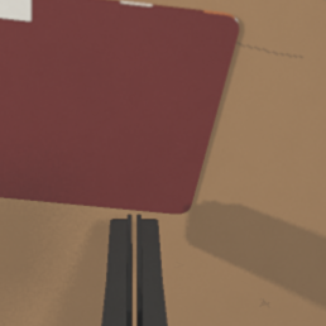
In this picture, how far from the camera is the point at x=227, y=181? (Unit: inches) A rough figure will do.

6 inches

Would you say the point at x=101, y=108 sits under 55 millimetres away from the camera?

No

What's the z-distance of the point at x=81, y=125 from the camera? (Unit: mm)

130 millimetres

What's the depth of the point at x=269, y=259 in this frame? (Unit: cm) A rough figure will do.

16 centimetres

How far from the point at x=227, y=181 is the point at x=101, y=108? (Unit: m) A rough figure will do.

0.03 metres

